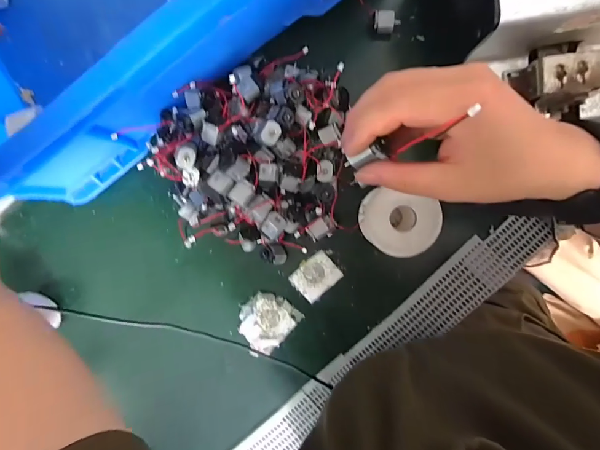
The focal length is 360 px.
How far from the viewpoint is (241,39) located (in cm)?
31.4

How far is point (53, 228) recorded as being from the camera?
1.301 ft

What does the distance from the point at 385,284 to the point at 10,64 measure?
46.2 centimetres

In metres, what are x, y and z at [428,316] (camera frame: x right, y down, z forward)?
(0.132, 0.093, 0.368)

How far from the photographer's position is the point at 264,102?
0.339 meters

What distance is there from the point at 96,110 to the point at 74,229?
0.192 meters

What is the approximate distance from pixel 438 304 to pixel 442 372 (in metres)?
0.117

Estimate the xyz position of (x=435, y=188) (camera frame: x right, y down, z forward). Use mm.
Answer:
(74, -20, 196)

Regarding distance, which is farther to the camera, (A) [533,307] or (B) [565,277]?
(B) [565,277]

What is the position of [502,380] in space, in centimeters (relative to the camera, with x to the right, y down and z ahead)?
(13.3, 10.2, 23.5)

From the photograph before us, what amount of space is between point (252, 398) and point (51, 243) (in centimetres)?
28.0

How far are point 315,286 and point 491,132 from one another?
245mm

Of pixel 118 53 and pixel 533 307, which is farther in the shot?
pixel 533 307

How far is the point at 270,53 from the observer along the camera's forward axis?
393mm

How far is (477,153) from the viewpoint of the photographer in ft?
0.572

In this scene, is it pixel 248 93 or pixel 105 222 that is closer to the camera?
pixel 248 93

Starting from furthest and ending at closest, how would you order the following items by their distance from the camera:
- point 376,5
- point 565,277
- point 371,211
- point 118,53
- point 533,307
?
point 565,277 > point 533,307 > point 376,5 > point 371,211 > point 118,53

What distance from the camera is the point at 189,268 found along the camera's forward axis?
38.6 centimetres

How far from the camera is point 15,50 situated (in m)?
0.384

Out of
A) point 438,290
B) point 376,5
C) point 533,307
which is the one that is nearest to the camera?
point 438,290

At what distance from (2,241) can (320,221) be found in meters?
0.354

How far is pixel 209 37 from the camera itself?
257mm

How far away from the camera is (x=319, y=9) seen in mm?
323
